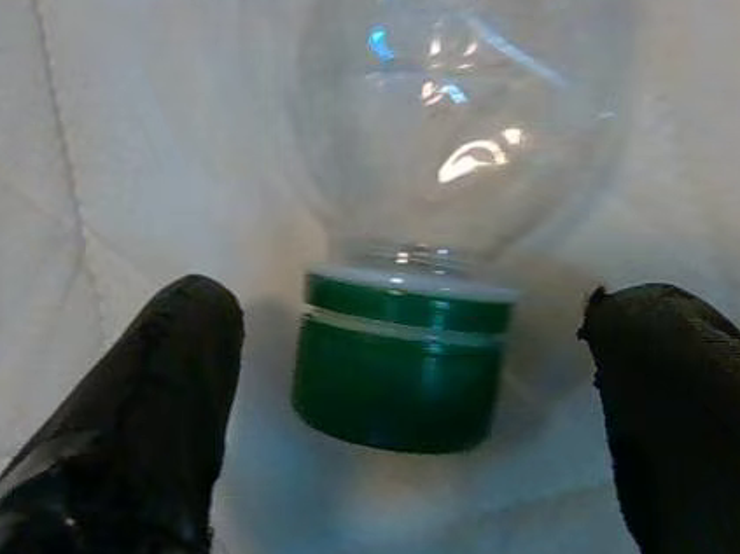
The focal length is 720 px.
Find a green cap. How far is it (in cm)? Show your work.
Location: (401, 359)
Endpoints: (300, 346), (499, 376)
Size in the image = √((499 − 300)² + (376 − 346)²) = 201 px
True size ≈ 2.8 cm
Distance from the camera = focal length × true size / size in the image = 720 × 2.8 / 201 = 10.0 cm
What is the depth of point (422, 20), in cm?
10.7
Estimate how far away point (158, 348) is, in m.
0.077
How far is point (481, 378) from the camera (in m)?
0.096
